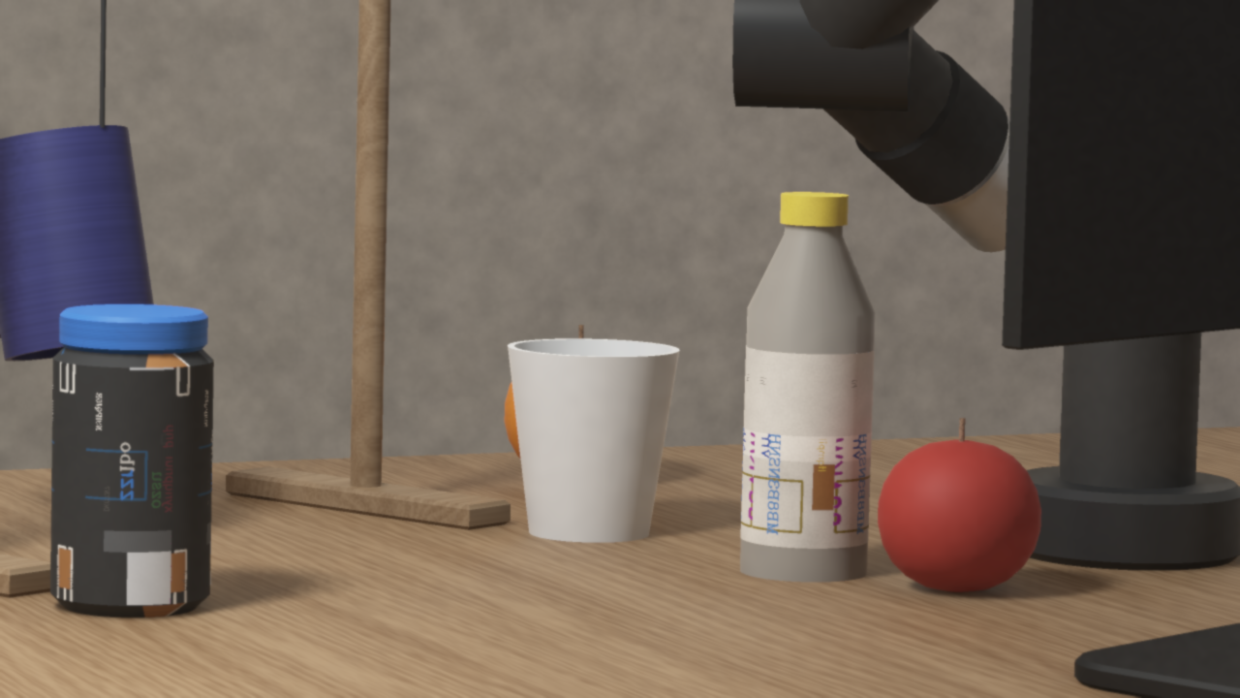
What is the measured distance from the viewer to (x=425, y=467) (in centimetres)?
220.3

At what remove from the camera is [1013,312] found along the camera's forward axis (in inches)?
56.88

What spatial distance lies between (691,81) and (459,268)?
14.58 inches

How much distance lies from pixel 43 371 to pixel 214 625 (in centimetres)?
337.5

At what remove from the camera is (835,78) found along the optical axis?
216.7cm

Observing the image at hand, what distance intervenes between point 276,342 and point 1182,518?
3.27 m

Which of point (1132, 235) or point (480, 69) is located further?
point (480, 69)

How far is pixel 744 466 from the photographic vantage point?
1872 mm

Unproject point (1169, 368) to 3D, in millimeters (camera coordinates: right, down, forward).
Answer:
(252, 9, 1926)

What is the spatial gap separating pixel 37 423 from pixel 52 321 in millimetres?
3204

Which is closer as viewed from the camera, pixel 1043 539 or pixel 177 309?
pixel 177 309

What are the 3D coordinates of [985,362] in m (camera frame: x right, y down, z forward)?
(0.465, 0.017, 5.337)

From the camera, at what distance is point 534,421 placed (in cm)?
195.4

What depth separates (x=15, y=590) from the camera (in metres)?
1.76

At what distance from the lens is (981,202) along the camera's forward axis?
2254 millimetres

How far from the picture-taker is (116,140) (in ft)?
6.21
